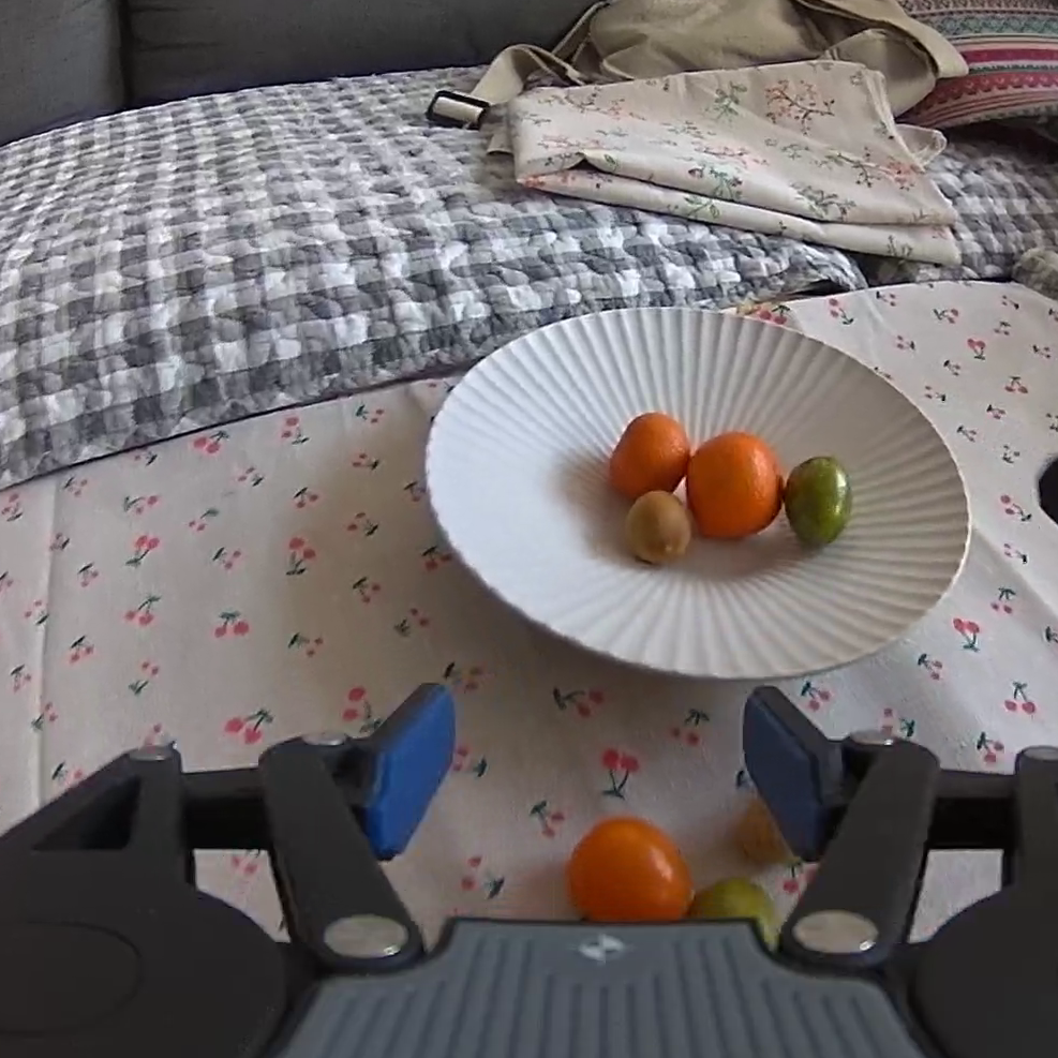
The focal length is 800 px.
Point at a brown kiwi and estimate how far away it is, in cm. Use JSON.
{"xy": [659, 525], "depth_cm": 29.8}
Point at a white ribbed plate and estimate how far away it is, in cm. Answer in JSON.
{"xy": [525, 459], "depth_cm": 32.5}
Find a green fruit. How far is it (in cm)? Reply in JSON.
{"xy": [817, 498], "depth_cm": 29.9}
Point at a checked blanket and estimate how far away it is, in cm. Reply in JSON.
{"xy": [182, 277], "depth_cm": 36.3}
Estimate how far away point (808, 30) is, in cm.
63.3
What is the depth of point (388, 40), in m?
0.69
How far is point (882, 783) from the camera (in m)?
0.09
